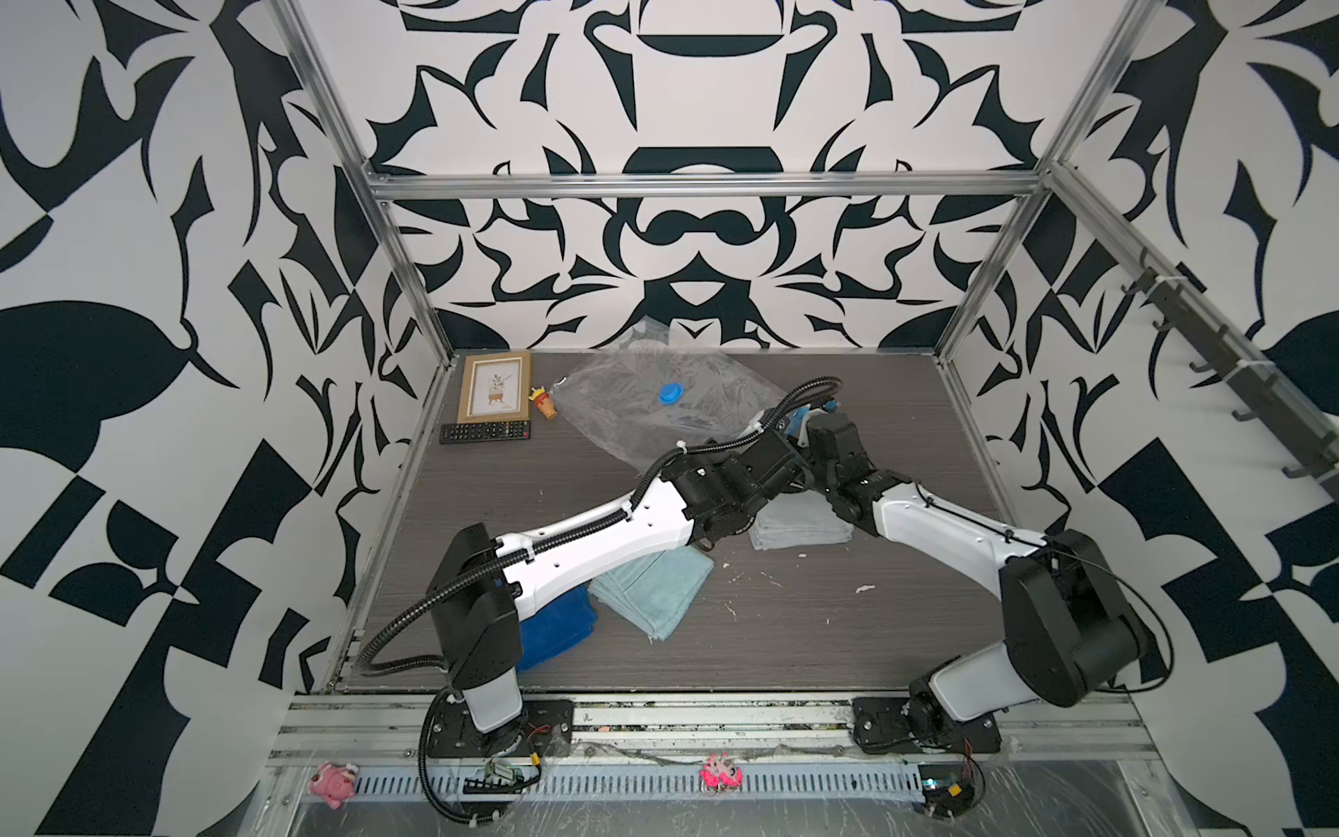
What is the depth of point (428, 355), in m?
1.239
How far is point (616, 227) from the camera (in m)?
1.030
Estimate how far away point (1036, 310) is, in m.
0.971
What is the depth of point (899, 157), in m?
0.930
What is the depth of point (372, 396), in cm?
99.4
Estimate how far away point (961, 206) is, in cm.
100.1
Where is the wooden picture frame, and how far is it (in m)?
(496, 386), 1.145 m
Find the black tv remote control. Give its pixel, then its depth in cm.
(448, 433), 105.1 cm
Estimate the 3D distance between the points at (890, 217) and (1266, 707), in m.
0.859
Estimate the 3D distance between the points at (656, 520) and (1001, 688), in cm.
40.4
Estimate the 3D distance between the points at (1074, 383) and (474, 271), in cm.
113.0
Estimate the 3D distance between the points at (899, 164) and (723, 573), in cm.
78.1
